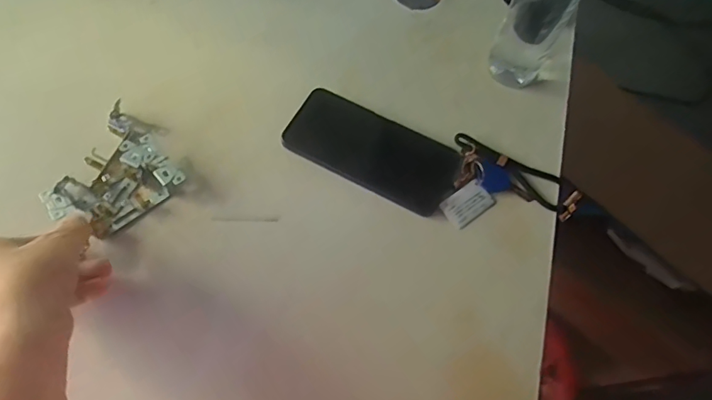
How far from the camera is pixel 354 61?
522mm

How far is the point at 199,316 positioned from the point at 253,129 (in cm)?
18.3

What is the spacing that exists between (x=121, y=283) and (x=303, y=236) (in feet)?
0.519

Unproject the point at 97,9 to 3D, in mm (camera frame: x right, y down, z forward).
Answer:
(-283, -208, 521)

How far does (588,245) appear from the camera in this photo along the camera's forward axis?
859 millimetres

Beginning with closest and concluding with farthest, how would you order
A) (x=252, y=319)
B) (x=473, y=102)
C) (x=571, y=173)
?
1. (x=252, y=319)
2. (x=473, y=102)
3. (x=571, y=173)

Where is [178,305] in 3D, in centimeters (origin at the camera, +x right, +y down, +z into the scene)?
(-14.9, 8.8, 39.9)

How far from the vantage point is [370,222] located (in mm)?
436

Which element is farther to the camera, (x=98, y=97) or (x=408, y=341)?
(x=98, y=97)

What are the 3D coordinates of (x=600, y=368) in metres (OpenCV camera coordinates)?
(0.495, 0.340, 0.964)

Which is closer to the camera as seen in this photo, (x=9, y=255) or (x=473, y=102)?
(x=9, y=255)

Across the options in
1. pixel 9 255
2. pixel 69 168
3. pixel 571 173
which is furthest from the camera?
pixel 571 173

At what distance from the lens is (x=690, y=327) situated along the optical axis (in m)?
0.835

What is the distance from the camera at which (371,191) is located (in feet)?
1.496

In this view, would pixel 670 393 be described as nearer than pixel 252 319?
No

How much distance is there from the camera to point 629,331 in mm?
895

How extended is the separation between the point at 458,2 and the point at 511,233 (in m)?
0.289

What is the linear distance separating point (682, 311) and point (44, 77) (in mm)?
1003

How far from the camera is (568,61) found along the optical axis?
536 millimetres

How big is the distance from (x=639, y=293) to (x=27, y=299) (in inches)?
35.83

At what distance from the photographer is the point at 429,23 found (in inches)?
21.63

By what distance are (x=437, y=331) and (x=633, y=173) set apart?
109.9cm

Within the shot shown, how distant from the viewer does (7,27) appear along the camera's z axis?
0.514m
